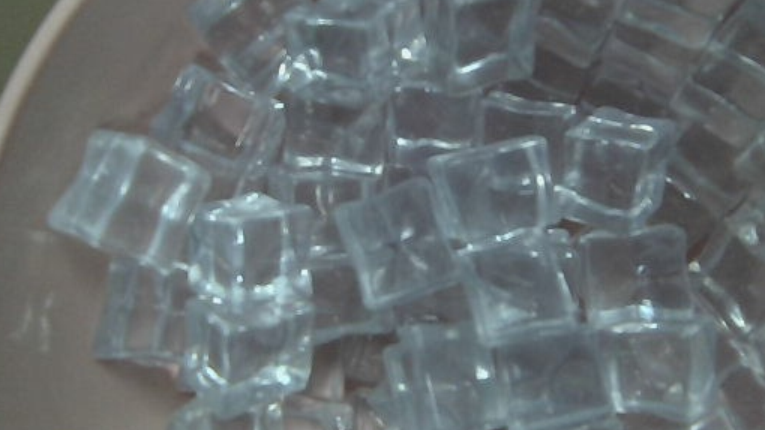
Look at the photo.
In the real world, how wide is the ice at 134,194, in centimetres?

approx. 2.6 cm

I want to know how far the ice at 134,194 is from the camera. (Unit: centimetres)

approx. 15.7 cm

